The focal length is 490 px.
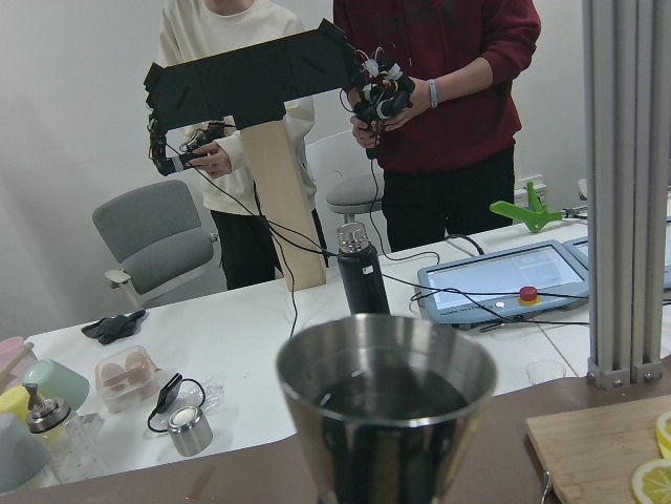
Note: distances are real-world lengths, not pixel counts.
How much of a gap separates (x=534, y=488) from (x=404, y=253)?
804mm

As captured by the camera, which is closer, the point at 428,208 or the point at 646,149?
the point at 646,149

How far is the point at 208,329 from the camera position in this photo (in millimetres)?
1098

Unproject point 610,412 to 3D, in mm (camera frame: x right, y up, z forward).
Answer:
(273, -156, 484)

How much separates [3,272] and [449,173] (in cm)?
226.0

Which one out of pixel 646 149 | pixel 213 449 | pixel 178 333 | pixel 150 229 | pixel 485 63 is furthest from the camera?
pixel 150 229

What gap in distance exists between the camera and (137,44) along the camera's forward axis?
2122mm

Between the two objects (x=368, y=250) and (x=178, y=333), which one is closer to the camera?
(x=368, y=250)

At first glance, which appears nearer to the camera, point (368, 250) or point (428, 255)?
point (368, 250)

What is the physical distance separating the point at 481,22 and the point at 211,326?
1.029 metres

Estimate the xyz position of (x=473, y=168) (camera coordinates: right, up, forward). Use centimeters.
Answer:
(38.7, 24.3, 137.5)

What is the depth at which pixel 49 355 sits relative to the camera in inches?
45.54

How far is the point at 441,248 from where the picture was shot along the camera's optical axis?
1.192 m

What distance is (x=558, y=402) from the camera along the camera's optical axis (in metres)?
0.525

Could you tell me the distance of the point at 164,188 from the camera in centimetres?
219.6

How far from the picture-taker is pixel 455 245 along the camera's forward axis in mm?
1192

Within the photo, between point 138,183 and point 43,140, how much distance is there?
0.449 m

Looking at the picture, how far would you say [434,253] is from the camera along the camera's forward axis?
117.4 centimetres

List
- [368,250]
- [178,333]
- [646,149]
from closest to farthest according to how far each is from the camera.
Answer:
1. [646,149]
2. [368,250]
3. [178,333]

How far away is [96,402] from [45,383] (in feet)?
0.678

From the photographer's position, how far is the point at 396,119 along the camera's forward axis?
1237mm

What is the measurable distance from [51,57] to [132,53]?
344 mm

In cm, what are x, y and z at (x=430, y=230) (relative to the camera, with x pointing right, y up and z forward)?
(28.3, 7.3, 146.2)
